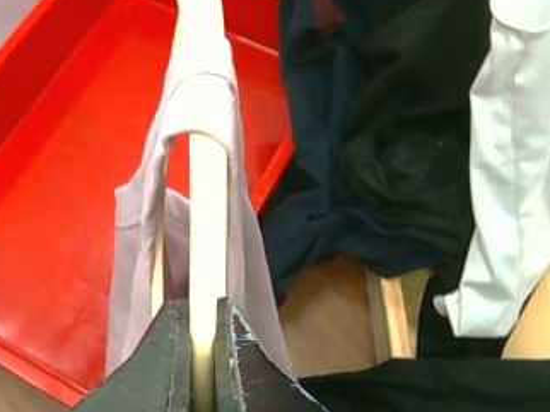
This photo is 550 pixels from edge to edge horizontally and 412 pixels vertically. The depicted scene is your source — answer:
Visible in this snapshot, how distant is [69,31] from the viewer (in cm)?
69.2

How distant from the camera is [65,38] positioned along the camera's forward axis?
2.267ft

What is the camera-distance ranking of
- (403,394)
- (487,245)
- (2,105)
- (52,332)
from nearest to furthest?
1. (487,245)
2. (403,394)
3. (52,332)
4. (2,105)

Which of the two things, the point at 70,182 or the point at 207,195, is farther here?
the point at 70,182

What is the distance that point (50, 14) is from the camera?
65.6cm

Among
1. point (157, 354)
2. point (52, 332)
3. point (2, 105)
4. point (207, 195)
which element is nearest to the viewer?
point (157, 354)

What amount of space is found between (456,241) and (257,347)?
41.1 cm

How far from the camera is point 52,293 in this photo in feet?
1.939

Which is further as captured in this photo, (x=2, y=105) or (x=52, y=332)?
(x=2, y=105)

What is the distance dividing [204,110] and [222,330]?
0.162 feet

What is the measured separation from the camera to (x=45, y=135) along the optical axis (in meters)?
0.664

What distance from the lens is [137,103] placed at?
68.7 cm

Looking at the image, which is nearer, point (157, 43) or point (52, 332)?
point (52, 332)

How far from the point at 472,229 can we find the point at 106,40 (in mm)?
442

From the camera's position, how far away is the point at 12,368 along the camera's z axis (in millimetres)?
489

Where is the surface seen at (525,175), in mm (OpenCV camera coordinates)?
(158, -19, 444)

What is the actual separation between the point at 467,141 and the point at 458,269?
9.8 centimetres

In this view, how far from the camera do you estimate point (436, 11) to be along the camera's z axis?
491 millimetres

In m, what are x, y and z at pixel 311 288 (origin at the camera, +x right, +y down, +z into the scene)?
(0.032, 0.074, 0.612)

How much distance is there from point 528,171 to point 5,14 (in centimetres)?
53.1

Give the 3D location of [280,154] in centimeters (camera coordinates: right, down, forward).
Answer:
(0.4, -4.3, 58.2)

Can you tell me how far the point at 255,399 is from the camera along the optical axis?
88 mm

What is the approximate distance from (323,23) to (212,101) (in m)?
0.403
